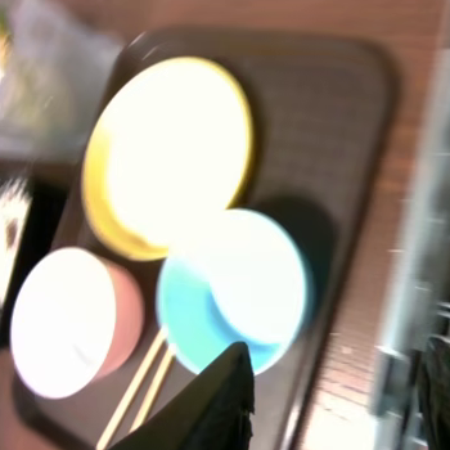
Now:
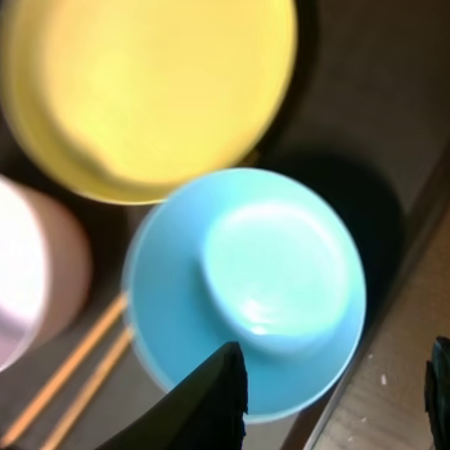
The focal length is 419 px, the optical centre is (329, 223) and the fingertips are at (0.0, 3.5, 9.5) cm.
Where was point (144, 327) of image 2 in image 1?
[178, 342]
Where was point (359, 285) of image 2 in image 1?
[306, 281]
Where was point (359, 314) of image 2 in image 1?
[307, 301]
